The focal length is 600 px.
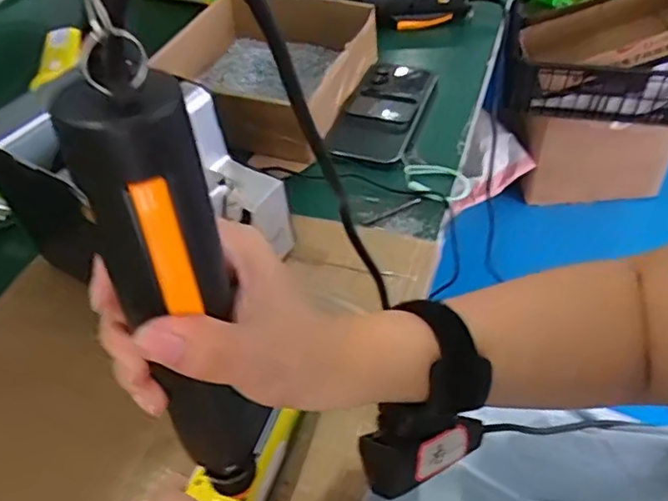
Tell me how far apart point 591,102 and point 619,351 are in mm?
1079

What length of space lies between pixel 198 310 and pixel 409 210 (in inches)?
14.28

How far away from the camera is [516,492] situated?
42.1 centimetres

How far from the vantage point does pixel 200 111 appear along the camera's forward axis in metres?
0.451

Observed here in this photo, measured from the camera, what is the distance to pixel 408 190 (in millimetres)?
556

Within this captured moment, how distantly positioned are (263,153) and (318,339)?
376 millimetres

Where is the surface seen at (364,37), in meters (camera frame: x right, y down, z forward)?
(0.033, -0.229, 0.641)

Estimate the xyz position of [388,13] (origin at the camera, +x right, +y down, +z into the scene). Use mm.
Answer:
(67, -291, 733)

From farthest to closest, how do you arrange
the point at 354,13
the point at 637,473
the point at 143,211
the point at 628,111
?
1. the point at 628,111
2. the point at 354,13
3. the point at 637,473
4. the point at 143,211

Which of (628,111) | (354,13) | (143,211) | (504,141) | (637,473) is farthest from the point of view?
(504,141)

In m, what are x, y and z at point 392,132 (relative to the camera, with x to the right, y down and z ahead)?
(0.059, -0.118, 0.603)

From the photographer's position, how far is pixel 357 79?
2.079ft

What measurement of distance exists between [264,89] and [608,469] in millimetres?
481

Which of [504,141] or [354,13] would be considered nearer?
[354,13]

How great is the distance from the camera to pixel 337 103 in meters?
0.620

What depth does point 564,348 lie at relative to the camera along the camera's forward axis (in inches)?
13.16

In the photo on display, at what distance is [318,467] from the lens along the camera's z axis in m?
0.399

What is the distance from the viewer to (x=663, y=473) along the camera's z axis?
16.36 inches

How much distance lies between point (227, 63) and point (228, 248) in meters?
0.491

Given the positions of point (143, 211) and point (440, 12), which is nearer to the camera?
point (143, 211)

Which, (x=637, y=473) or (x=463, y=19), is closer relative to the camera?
(x=637, y=473)

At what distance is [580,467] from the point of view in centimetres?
42.7

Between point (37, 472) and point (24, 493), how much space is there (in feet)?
0.047
